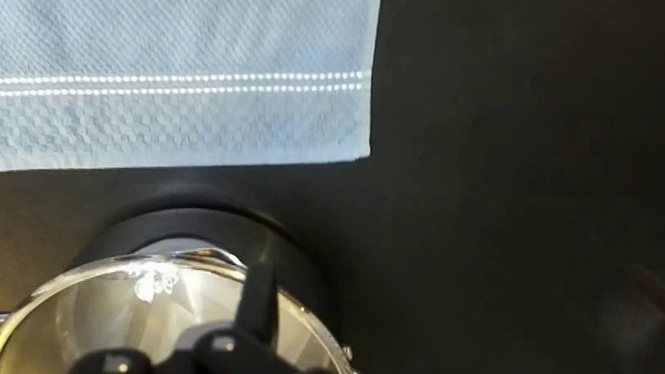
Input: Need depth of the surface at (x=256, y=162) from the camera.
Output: The surface at (x=256, y=162) sits about 46 centimetres away.
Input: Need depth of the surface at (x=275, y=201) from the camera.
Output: The surface at (x=275, y=201) sits about 47 centimetres away.
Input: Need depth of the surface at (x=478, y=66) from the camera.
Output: The surface at (x=478, y=66) sits about 44 centimetres away.
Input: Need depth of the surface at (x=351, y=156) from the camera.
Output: The surface at (x=351, y=156) sits about 46 centimetres away.
